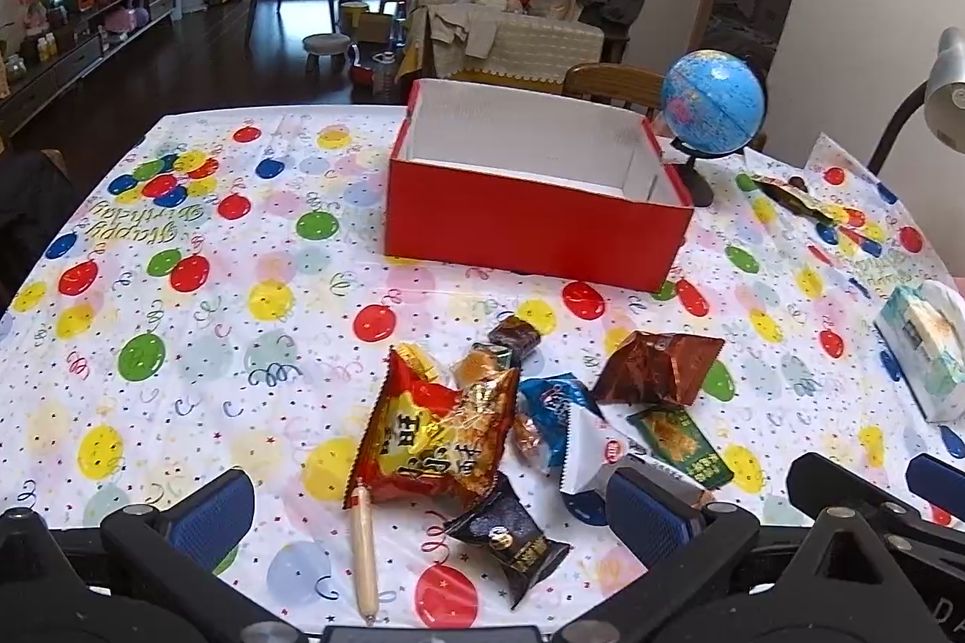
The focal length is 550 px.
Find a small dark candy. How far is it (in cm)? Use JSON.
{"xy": [500, 524], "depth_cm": 31.3}
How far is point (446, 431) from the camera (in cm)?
32.9
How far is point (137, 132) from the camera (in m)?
2.242
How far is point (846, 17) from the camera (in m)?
0.809
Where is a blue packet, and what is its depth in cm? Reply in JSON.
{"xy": [544, 399], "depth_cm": 39.8}
